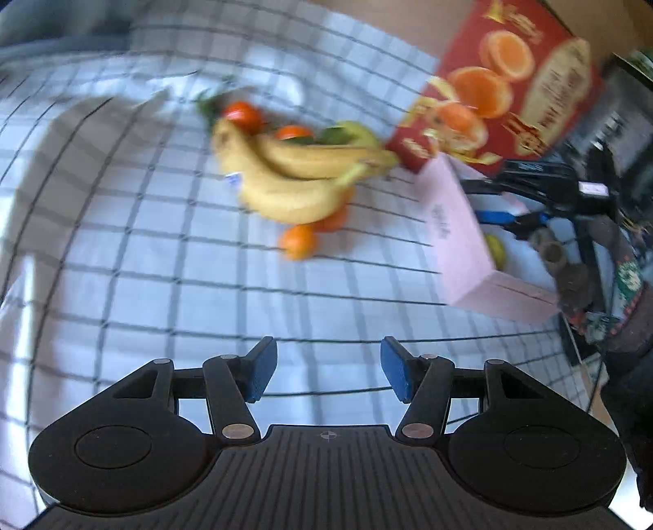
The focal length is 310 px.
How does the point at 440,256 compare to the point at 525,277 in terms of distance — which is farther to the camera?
the point at 525,277

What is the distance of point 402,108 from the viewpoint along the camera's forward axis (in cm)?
42.9

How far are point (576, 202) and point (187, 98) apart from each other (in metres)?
0.422

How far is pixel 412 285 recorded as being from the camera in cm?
29.1

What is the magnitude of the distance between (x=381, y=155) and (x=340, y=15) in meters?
0.239

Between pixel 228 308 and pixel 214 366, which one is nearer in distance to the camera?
pixel 214 366

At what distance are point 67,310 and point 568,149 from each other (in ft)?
2.416

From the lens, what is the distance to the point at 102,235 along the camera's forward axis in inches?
7.23

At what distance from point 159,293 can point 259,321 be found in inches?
2.87

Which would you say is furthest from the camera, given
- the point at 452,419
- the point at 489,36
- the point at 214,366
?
the point at 489,36

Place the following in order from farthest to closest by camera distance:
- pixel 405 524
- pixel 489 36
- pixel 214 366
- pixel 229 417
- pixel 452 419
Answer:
pixel 489 36 → pixel 452 419 → pixel 214 366 → pixel 229 417 → pixel 405 524

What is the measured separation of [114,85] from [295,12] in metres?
0.245

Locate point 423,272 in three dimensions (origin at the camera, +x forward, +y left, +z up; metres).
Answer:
(0.310, -0.101, -0.003)

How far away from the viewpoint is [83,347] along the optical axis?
0.140 m

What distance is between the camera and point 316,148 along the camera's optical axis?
0.868ft

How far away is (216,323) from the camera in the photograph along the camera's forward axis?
192 mm

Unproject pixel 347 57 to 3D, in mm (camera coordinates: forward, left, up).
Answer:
(358, -29, 302)

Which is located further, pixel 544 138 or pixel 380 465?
pixel 544 138

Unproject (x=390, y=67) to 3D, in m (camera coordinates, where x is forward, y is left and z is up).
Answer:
(0.373, -0.094, 0.299)

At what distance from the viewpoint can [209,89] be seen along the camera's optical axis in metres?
0.285

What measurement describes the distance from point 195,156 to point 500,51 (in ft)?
1.282

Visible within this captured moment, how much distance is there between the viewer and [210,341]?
184mm

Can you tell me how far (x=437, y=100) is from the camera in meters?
0.349
